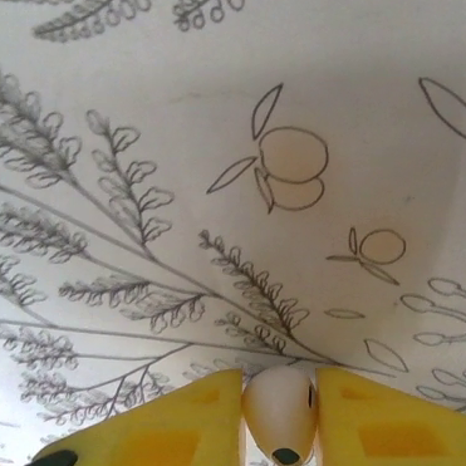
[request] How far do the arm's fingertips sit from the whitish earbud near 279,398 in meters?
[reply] The fingertips are 0.009 m from the whitish earbud near 279,398.
